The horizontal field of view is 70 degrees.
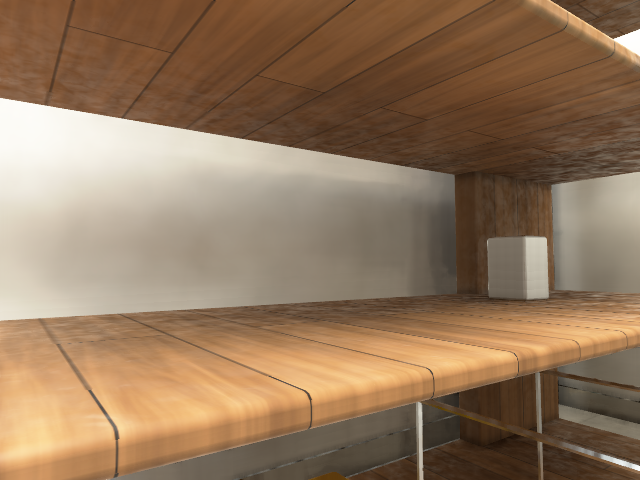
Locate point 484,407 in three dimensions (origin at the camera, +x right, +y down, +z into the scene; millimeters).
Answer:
(550, 560, 1517)

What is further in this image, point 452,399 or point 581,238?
point 581,238

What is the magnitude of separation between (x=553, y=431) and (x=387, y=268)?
0.84 metres

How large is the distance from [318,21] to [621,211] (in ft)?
6.48

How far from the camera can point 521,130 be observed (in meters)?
1.08

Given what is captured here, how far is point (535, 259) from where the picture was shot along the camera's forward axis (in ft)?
4.09

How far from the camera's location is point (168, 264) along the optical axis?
3.881 ft

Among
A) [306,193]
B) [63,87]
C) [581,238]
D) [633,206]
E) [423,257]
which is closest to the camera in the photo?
[63,87]

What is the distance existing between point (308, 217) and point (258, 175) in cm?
21.1

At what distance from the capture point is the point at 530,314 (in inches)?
35.73

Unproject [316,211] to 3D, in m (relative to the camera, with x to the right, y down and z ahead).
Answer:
(-0.011, -0.092, 1.459)

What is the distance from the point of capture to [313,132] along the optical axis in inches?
43.03

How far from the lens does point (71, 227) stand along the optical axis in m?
1.06

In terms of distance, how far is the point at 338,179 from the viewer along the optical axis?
4.975ft

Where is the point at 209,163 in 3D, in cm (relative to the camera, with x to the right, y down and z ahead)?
(-30.7, -21.3, 126.1)

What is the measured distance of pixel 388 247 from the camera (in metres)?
1.63

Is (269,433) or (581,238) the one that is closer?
(269,433)

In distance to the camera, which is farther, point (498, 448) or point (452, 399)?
point (452, 399)

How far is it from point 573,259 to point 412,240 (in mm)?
1011

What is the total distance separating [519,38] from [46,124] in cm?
99.4

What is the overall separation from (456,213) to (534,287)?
17.42 inches

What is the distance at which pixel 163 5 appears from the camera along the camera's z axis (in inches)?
21.98

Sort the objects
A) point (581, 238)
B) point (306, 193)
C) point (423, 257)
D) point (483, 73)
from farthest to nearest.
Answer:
point (581, 238), point (423, 257), point (306, 193), point (483, 73)
